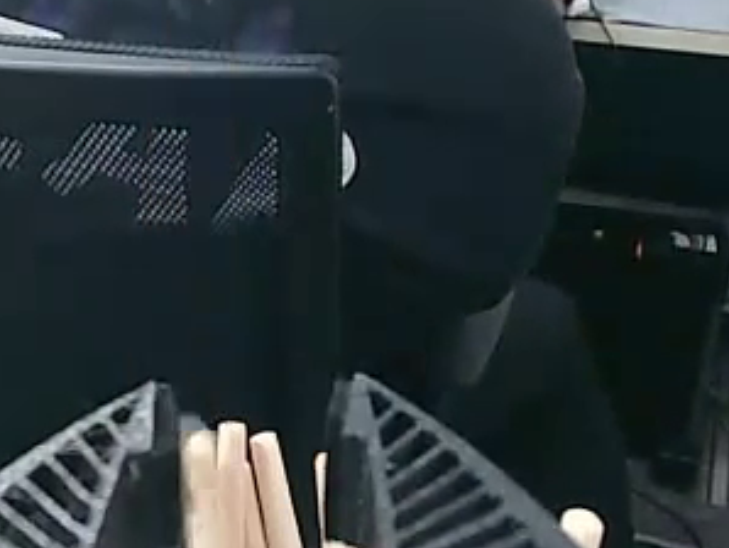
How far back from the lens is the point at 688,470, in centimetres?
108.5 cm

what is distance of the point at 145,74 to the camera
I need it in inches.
15.5 in

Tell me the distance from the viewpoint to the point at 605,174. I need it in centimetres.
108.3 cm

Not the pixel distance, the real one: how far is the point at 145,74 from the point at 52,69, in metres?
0.035 m

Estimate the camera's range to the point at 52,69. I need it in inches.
15.5 in

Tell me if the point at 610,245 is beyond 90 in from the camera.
No

